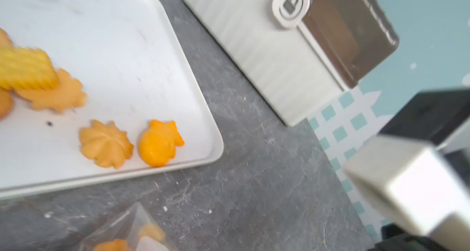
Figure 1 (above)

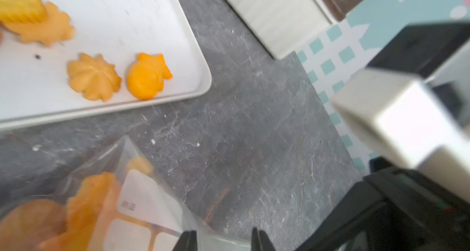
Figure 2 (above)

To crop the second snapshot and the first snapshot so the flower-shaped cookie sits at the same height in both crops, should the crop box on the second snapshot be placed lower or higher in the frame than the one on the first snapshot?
higher
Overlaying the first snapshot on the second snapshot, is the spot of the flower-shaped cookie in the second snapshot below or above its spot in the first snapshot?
above
